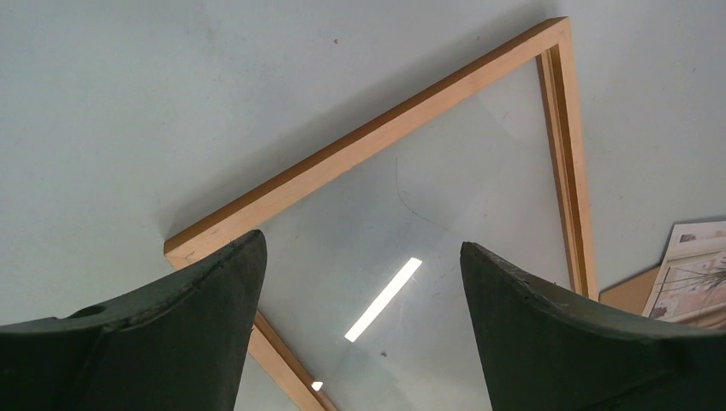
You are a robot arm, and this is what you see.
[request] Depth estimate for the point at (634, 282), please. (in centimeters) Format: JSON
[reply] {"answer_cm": 50.7}
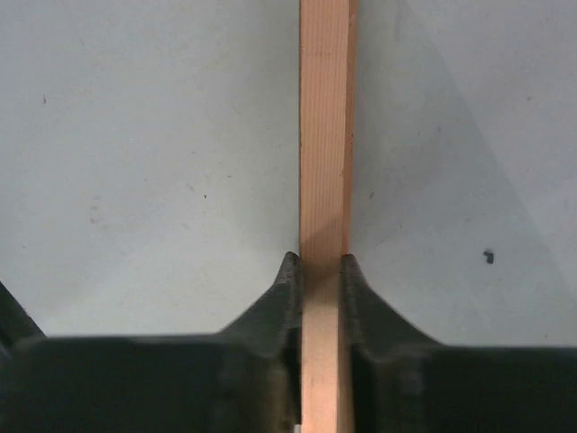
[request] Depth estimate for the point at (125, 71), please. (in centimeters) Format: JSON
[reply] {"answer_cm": 14.1}
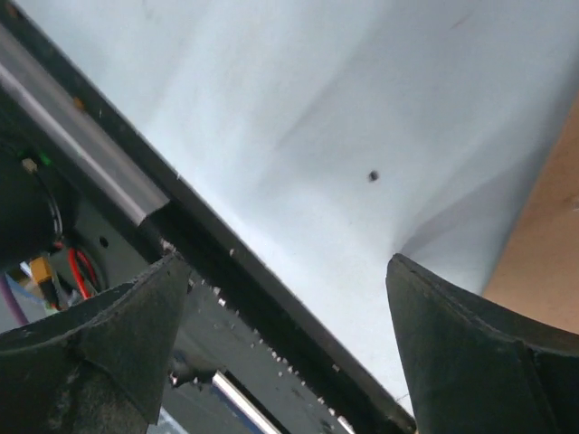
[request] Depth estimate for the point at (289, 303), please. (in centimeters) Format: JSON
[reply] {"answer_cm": 19.1}
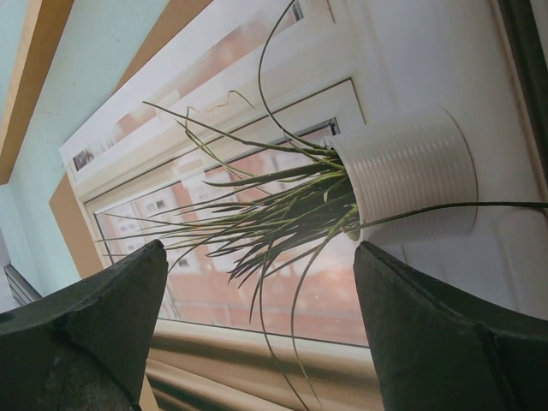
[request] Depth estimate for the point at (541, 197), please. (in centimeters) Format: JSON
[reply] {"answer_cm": 10.8}
